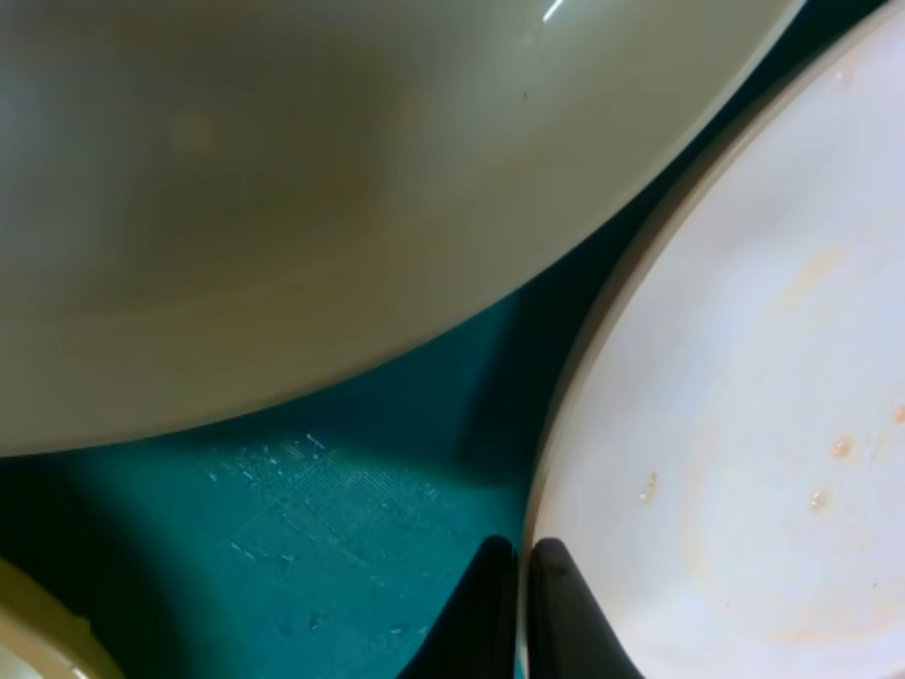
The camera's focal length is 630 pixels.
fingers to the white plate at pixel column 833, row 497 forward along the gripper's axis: 3 cm
